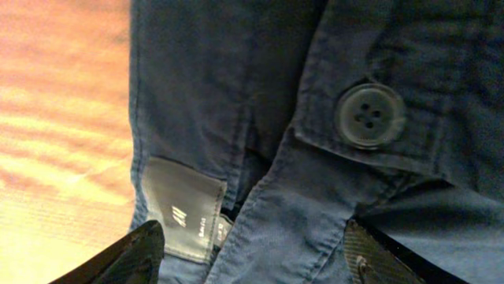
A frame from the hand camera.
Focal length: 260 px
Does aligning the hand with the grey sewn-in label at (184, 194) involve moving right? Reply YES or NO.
NO

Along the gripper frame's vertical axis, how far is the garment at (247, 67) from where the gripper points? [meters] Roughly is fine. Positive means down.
-0.06

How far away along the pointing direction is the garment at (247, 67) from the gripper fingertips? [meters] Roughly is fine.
0.01

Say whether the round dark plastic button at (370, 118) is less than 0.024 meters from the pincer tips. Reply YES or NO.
NO

